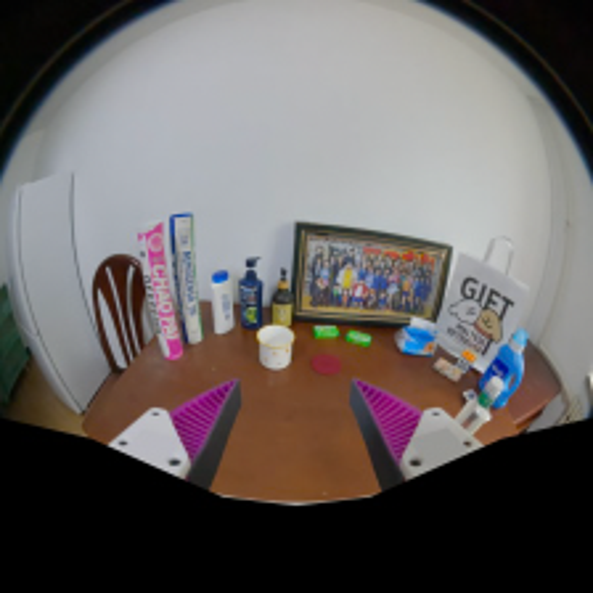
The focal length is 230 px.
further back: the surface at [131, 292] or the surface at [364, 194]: The surface at [131, 292]
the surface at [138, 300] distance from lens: 86.2 cm
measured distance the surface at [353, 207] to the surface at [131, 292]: 99.1 cm
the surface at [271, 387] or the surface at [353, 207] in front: The surface at [271, 387]
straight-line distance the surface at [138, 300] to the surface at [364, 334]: 95.0 cm
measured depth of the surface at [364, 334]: 74.4 cm
